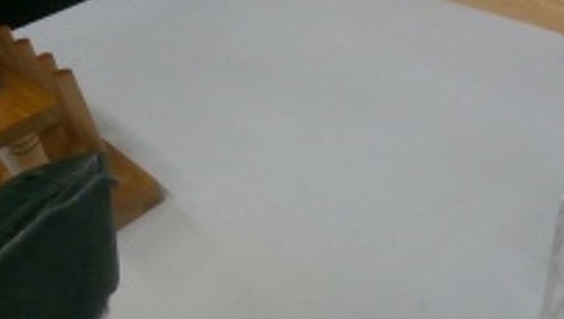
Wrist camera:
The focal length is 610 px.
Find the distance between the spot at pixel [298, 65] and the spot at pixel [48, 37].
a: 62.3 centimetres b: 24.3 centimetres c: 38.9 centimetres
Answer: b: 24.3 centimetres
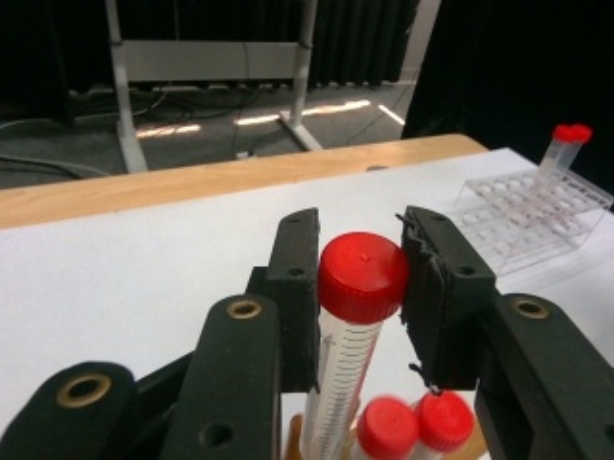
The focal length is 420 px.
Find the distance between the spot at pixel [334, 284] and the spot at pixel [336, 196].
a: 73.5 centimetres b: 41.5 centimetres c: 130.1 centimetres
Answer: b: 41.5 centimetres
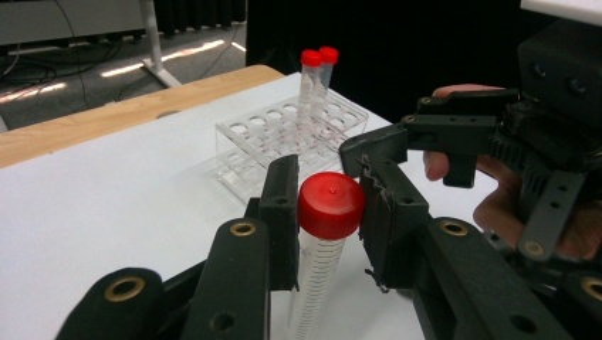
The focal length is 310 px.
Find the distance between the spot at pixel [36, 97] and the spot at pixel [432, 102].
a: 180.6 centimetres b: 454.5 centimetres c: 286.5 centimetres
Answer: a: 180.6 centimetres
